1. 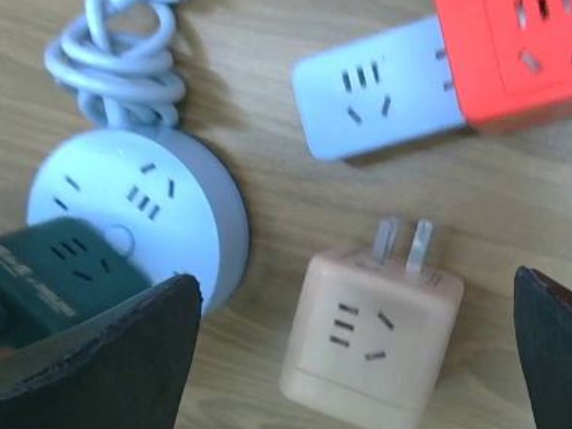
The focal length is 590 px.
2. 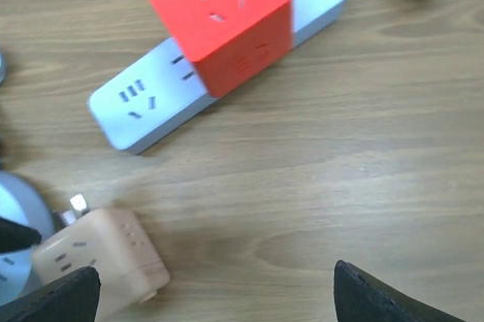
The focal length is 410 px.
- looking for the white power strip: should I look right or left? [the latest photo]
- left
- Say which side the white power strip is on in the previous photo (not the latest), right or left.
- right
